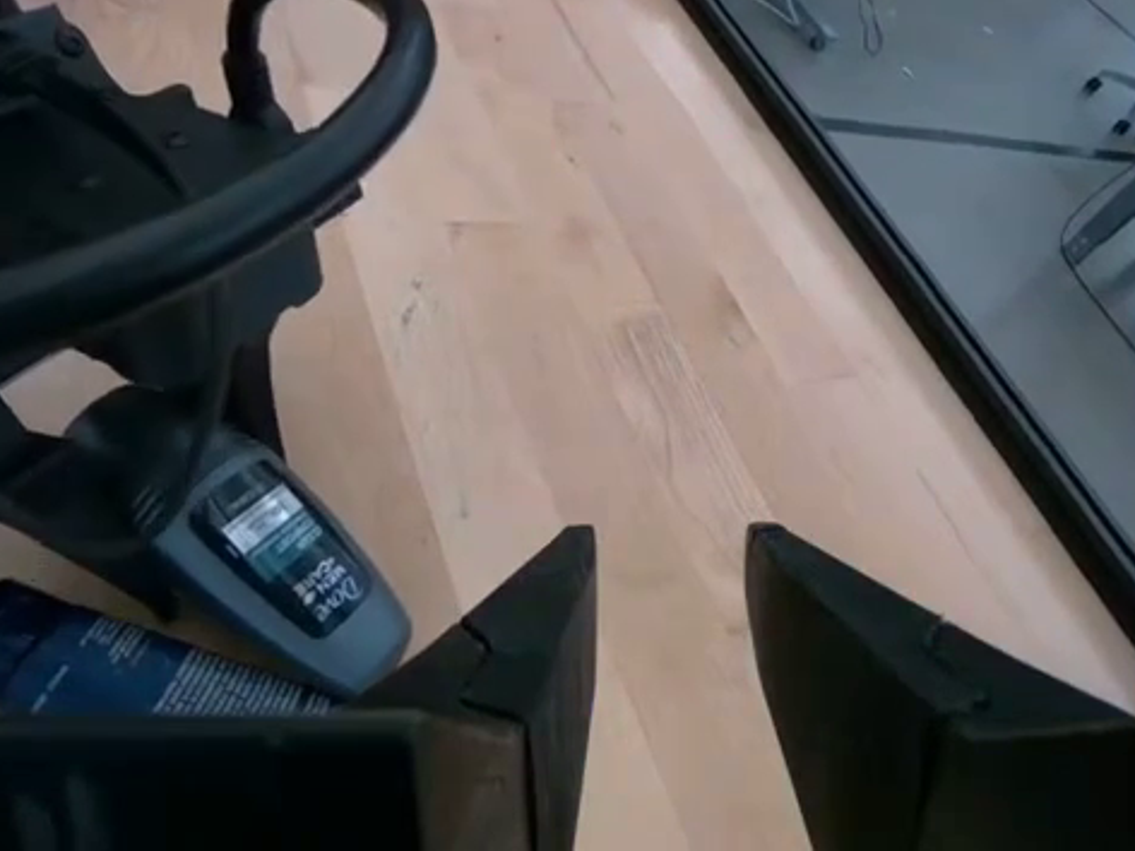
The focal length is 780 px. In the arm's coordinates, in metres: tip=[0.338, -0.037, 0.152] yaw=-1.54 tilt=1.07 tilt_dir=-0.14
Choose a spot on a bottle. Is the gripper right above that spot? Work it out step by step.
Bottle: at (37, 657)
Going straight down, the gripper lands at: (469, 816)
Gap right in the picture: about -0.116 m
Gap up in the picture: about 0.022 m
Picture right, in the arm's axes = (cos(yaw), sin(yaw)) = (cos(-1.54), sin(-1.54)) = (0.031, -1.000)
Picture up, in the arm's axes = (-sin(yaw), cos(yaw)) = (1.000, 0.031)
Move = gap right * picture right + gap up * picture up = -0.116 * (0.031, -1.000) + 0.022 * (1.000, 0.031) = (0.018, 0.117) m
Goal = tip + move = (0.338, -0.037) + (0.018, 0.117) = (0.356, 0.080) m
Distance to move = sqrt(0.018^2 + 0.117^2) = 0.118 m
Lined up (within 0.02 m)? 0.118 >= 0.02, so no
